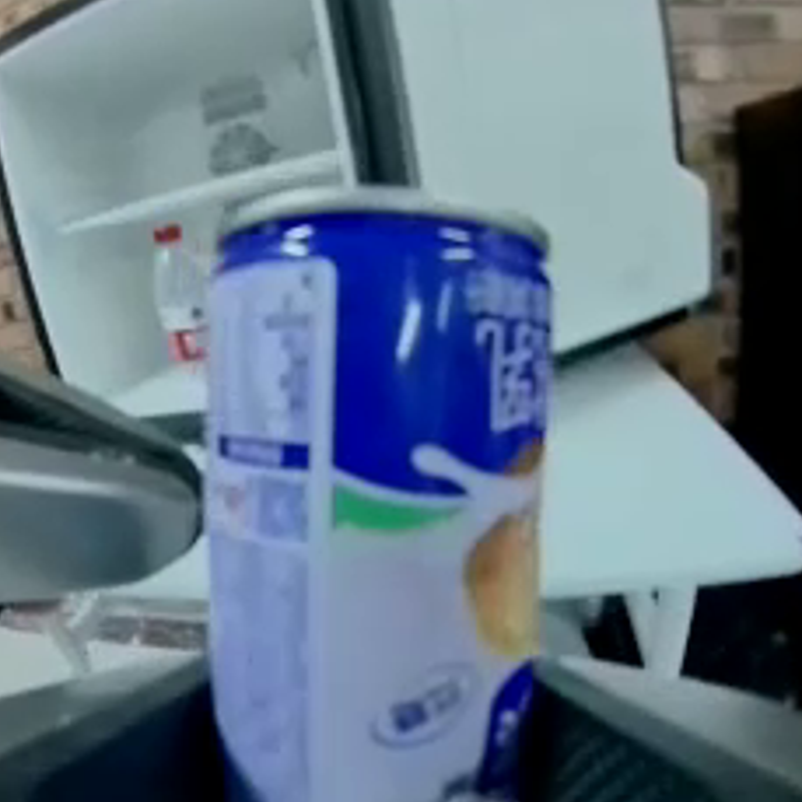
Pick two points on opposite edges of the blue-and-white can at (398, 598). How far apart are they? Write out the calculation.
True size ≈ 4.7 cm
Endpoints: (213, 595), (538, 602)
Size in pixels = √((538 − 213)² + (602 − 595)²) = 325 px
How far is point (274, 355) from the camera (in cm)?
6.4
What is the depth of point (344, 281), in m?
0.06
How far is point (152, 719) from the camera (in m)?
0.07
